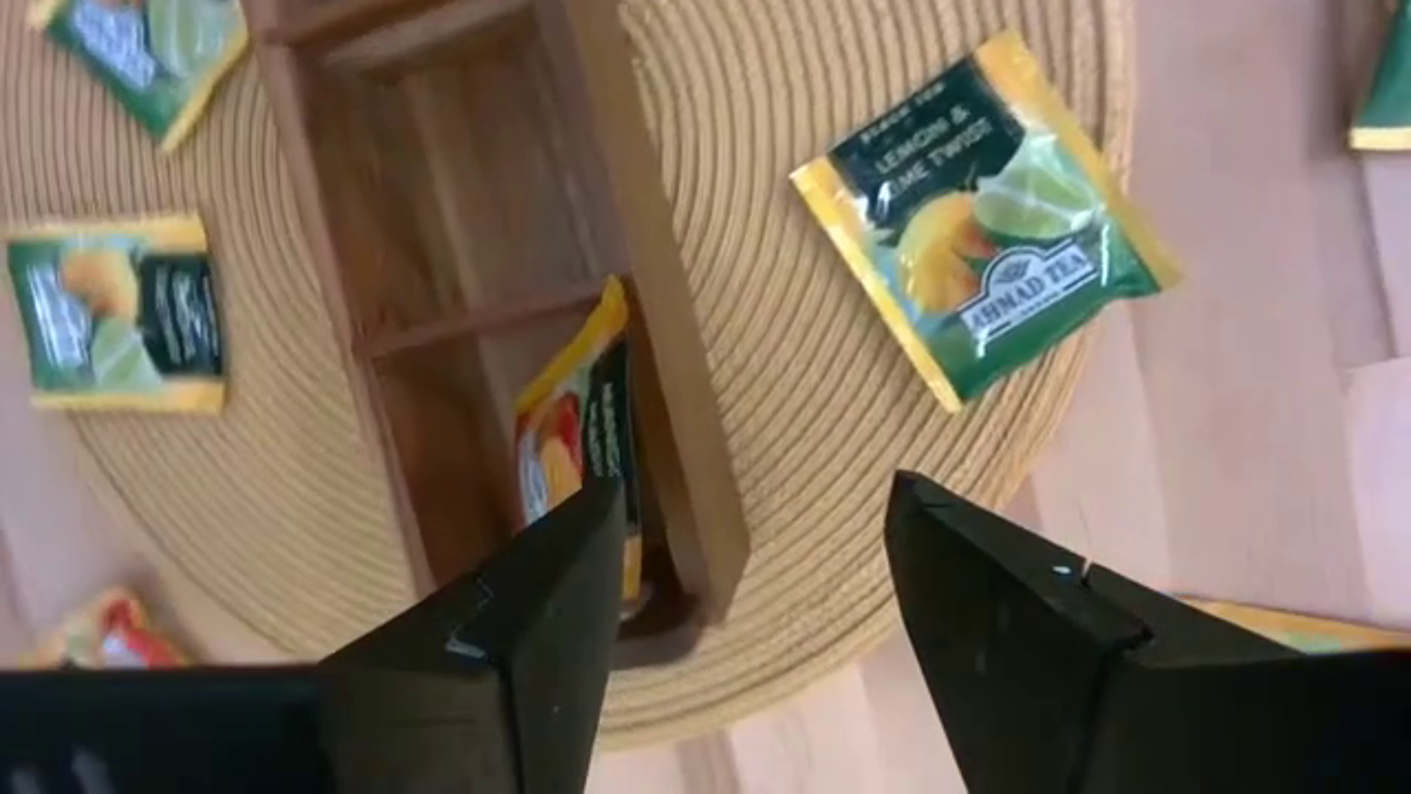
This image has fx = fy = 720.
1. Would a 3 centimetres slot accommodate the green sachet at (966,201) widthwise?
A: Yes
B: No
B
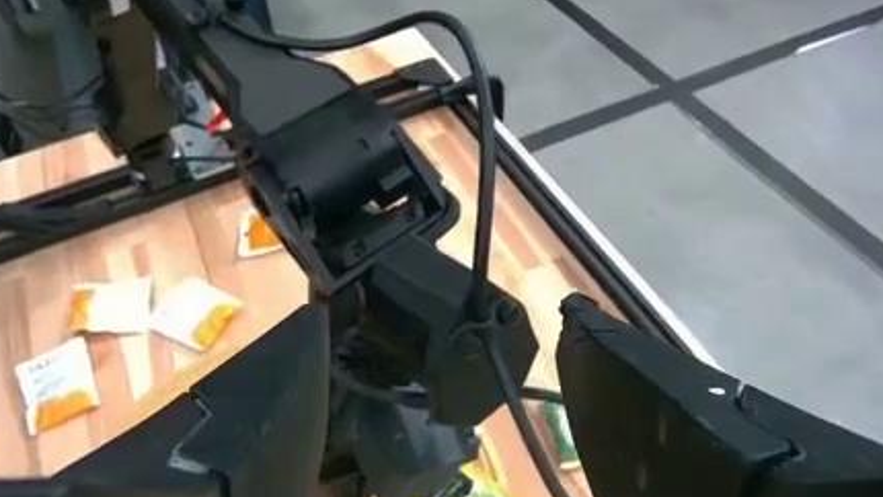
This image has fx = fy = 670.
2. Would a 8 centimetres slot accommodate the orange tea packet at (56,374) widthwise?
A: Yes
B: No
A
